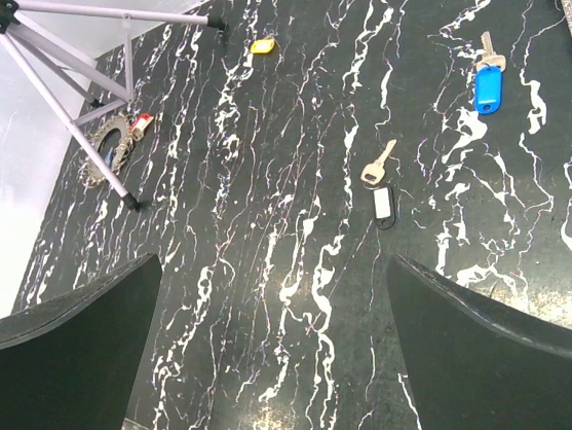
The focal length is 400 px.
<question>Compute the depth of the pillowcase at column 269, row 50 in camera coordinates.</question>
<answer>I can't spot any pillowcase.</answer>
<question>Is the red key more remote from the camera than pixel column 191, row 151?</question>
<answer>Yes</answer>
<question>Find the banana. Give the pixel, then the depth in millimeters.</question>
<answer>I can't find the banana in this picture.</answer>
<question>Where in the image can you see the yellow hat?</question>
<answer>I don't see a yellow hat.</answer>
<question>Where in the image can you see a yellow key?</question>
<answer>column 262, row 46</answer>
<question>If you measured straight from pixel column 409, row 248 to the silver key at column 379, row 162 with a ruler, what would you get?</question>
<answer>99mm</answer>
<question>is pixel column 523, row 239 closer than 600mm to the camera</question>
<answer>Yes</answer>
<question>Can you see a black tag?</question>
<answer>Yes</answer>
